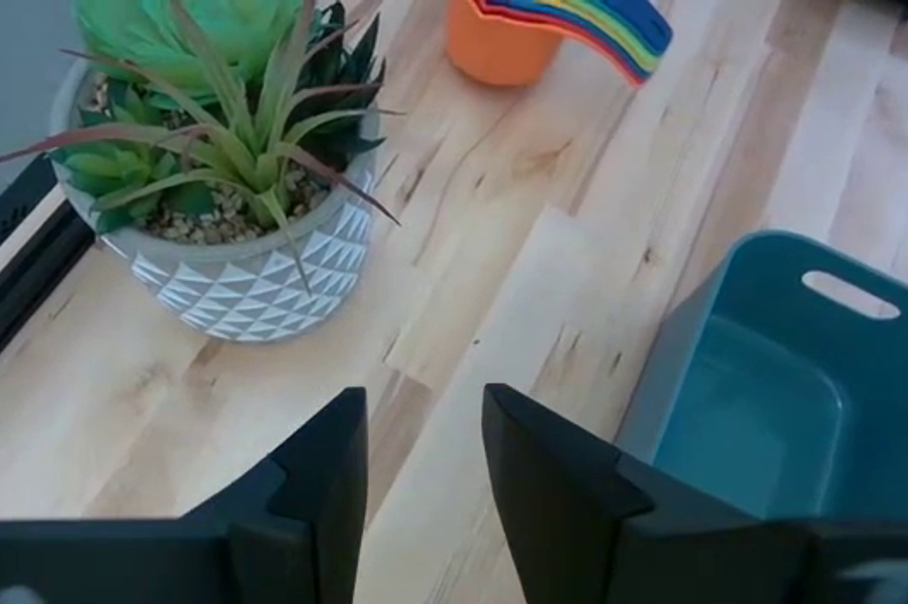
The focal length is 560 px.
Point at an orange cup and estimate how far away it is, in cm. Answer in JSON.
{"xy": [502, 52], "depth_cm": 37.7}
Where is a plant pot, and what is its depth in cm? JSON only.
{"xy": [228, 284], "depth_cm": 22.8}
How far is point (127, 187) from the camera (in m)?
0.203
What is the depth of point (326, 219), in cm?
21.7
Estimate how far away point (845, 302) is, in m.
0.306
